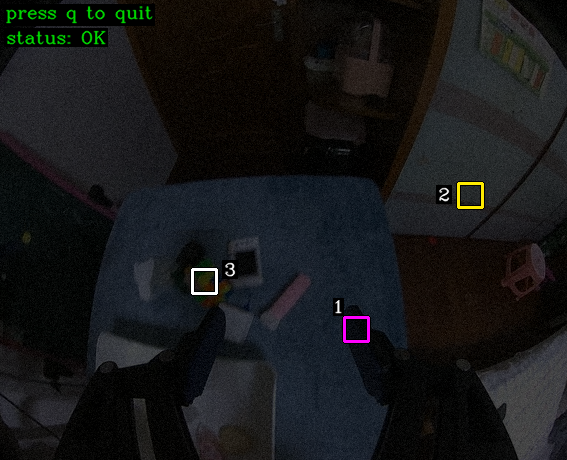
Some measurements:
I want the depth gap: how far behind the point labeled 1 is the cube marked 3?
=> 239 mm
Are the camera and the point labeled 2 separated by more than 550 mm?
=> yep
